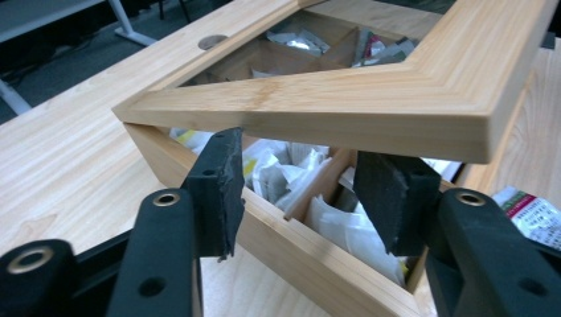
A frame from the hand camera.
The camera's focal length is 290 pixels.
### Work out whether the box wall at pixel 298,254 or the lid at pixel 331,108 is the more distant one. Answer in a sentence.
The box wall, it's more distant.

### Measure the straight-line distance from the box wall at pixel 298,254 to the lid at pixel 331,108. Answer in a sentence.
The distance is about 9.4 cm.

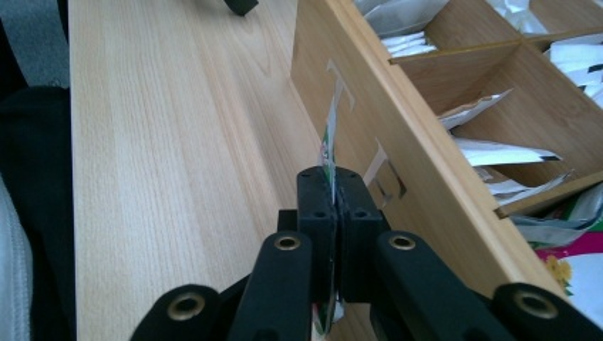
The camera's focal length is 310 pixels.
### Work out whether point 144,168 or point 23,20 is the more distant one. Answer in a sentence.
Point 23,20, it's more distant.

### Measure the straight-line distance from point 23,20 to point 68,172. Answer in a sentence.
The distance is about 144.2 cm.

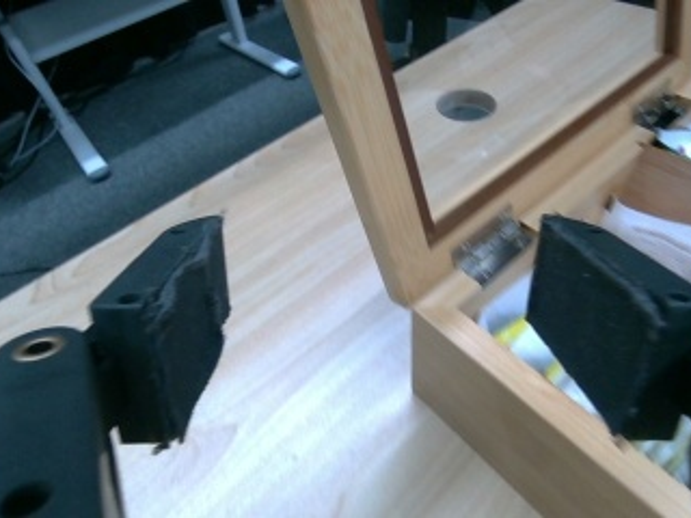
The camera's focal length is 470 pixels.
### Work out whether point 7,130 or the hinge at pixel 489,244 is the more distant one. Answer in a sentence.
Point 7,130, it's more distant.

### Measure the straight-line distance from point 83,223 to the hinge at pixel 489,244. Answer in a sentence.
The distance is about 142.9 cm.

